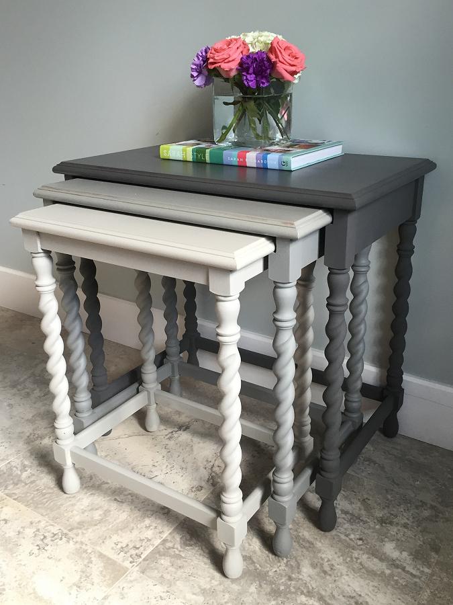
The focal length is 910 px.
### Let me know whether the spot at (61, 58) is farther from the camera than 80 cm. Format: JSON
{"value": true}

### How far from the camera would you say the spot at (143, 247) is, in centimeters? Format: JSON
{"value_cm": 125.7}

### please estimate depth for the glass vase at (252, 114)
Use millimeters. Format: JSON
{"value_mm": 1467}

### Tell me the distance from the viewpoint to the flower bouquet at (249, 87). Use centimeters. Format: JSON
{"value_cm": 141.6}

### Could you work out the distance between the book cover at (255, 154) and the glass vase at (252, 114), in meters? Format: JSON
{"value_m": 0.076}

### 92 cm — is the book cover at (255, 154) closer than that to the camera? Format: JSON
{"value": false}

